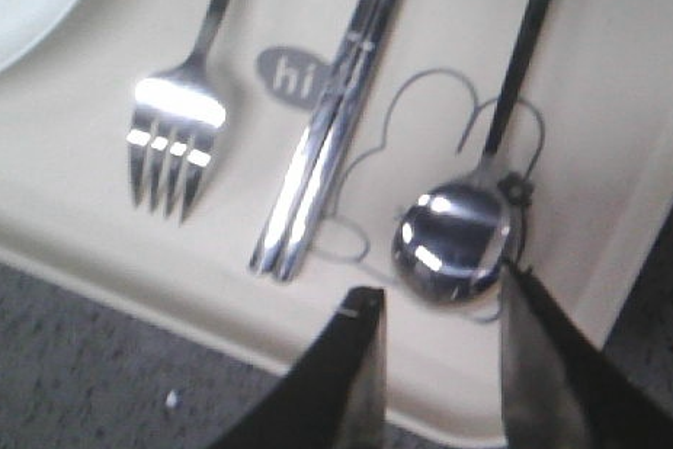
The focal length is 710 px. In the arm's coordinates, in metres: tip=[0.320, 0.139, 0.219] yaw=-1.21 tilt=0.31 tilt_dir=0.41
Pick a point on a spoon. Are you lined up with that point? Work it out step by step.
Spoon: at (457, 237)
Where the gripper would land: (455, 229)
Gap right in the picture ≈ 0.001 m
Gap up in the picture ≈ -0.003 m
Picture right, in the arm's axes = (cos(yaw), sin(yaw)) = (cos(-1.21), sin(-1.21)) = (0.353, -0.936)
Picture up, in the arm's axes = (-sin(yaw), cos(yaw)) = (0.936, 0.353)
Move = gap right × picture right + gap up × picture up = 0.001 × (0.353, -0.936) + (-0.003) × (0.936, 0.353) = (-0.002, -0.002) m
Goal = tip + move = (0.320, 0.139) + (-0.002, -0.002) = (0.318, 0.137) m
Distance to move = √((-0.002)² + (-0.002)²) = 0.003 m
Lined up (within 0.02 m)? 0.003 < 0.02, so yes
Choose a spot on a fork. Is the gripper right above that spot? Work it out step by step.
Fork: at (179, 118)
Where the gripper would land: (455, 229)
Gap right in the picture ≈ -0.076 m
Gap up in the picture ≈ 0.036 m
Picture right, in the arm's axes = (cos(yaw), sin(yaw)) = (cos(-1.21), sin(-1.21)) = (0.353, -0.936)
Picture up, in the arm's axes = (-sin(yaw), cos(yaw)) = (0.936, 0.353)
Move = gap right × picture right + gap up × picture up = -0.076 × (0.353, -0.936) + 0.036 × (0.936, 0.353) = (0.007, 0.084) m
Goal = tip + move = (0.320, 0.139) + (0.007, 0.084) = (0.327, 0.223) m
Distance to move = √(0.007² + 0.084²) = 0.084 m
Lined up (within 0.02 m)? 0.084 ≥ 0.02, so no
